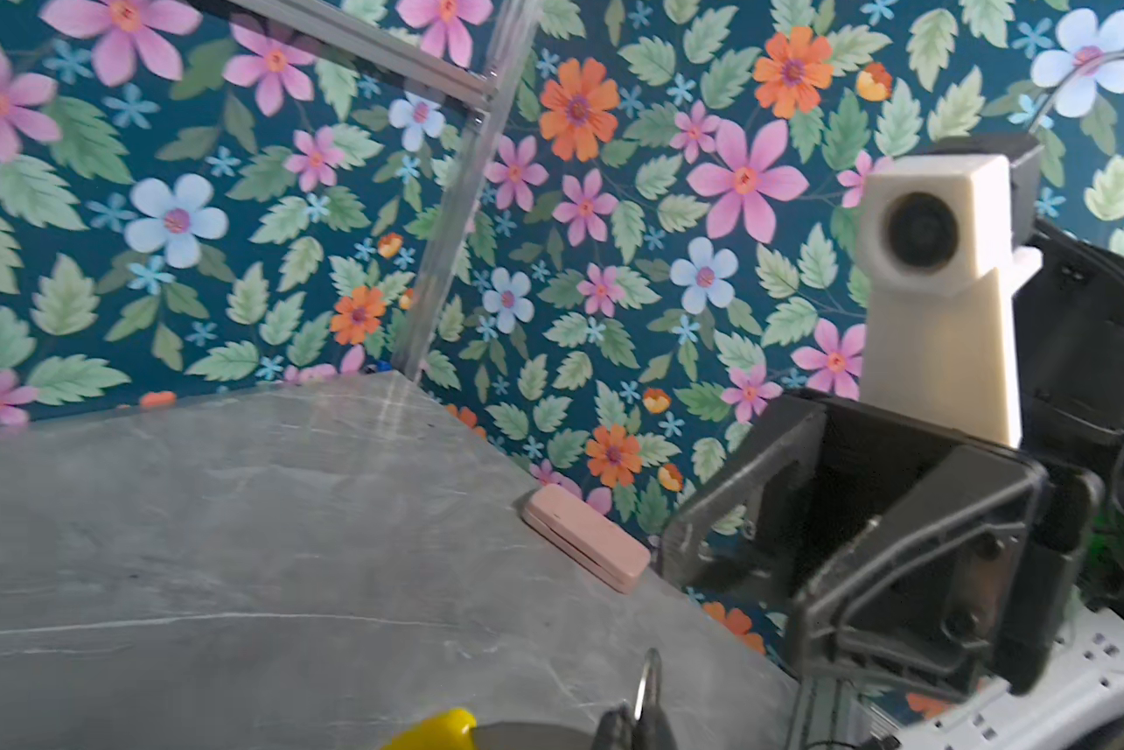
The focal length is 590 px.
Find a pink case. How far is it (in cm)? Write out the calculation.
Position in the image: (604, 549)
Endpoints: (531, 495), (639, 574)
Apparent span = sqrt((639 - 531)^2 + (574 - 495)^2) = 134 px
Actual span: about 16.1 cm
Depth = focal length * actual span / apparent span = 590 * 16.1 / 134 = 70.9 cm
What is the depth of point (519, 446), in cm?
91.4
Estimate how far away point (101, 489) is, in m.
0.504
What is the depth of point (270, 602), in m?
0.490
